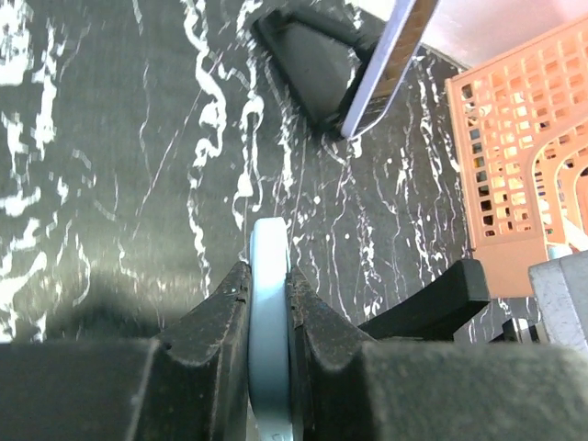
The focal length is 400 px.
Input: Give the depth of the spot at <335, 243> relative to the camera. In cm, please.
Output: 37.7
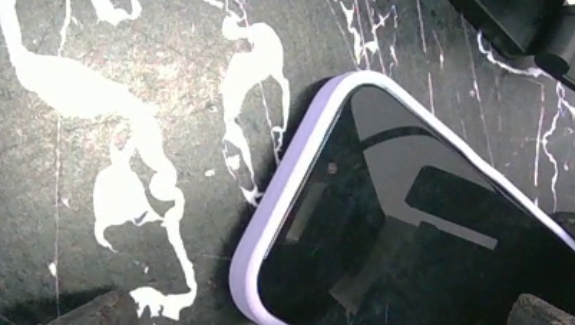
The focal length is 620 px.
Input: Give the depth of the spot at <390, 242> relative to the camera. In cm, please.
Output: 17.6
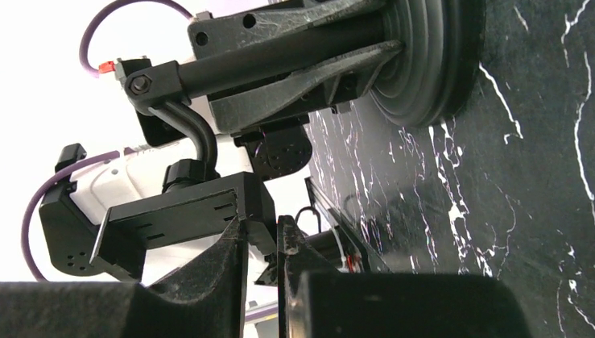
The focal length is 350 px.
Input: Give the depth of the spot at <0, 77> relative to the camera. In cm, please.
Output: 69.6
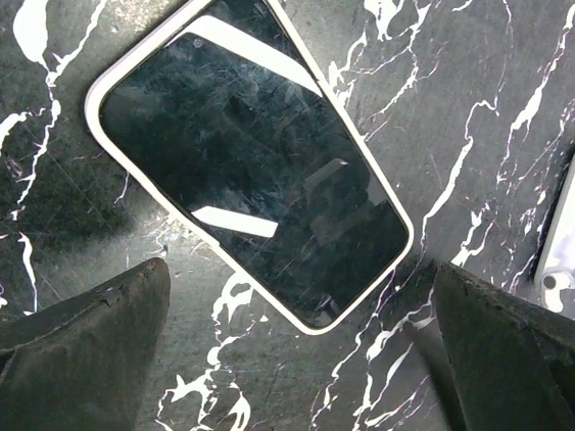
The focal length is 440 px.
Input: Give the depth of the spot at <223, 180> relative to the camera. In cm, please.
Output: 17.1
